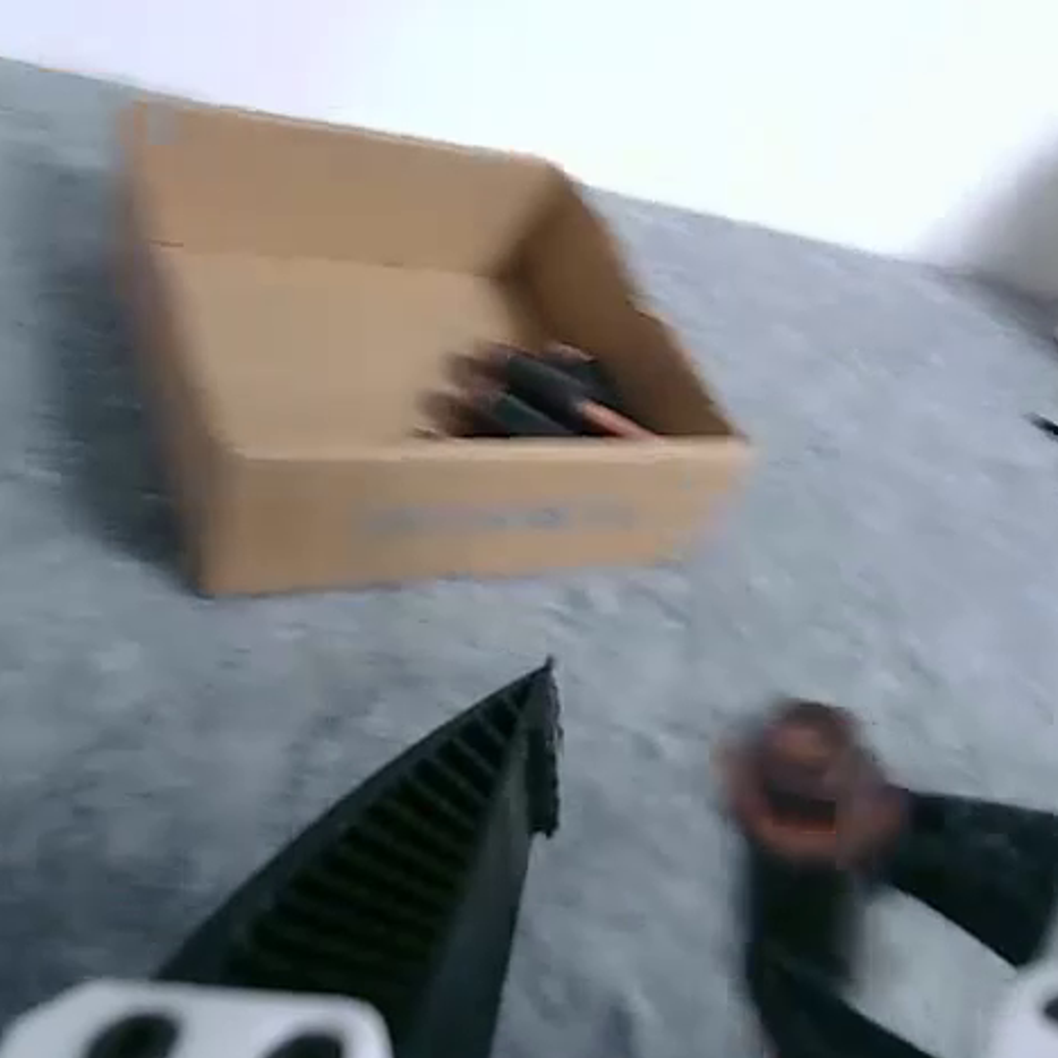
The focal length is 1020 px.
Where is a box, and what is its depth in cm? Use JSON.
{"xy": [313, 266], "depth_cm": 35.9}
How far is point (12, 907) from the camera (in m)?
0.19
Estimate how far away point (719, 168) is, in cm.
49.7
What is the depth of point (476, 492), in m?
0.26
